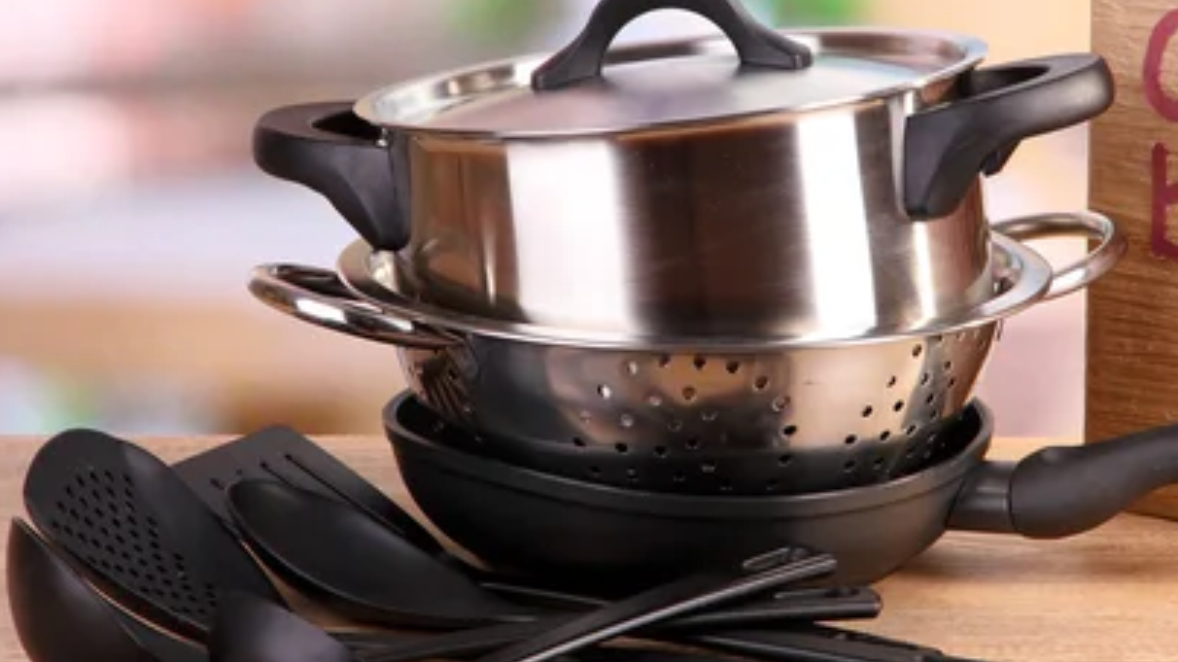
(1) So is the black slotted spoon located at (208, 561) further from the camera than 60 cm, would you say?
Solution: yes
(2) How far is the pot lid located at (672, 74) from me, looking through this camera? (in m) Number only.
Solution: 1.155
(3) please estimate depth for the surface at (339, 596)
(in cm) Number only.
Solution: 112.7
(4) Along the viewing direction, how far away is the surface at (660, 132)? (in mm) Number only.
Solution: 1072
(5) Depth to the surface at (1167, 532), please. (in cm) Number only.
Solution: 121.6
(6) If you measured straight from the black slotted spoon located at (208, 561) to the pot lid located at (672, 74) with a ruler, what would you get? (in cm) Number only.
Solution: 21.1
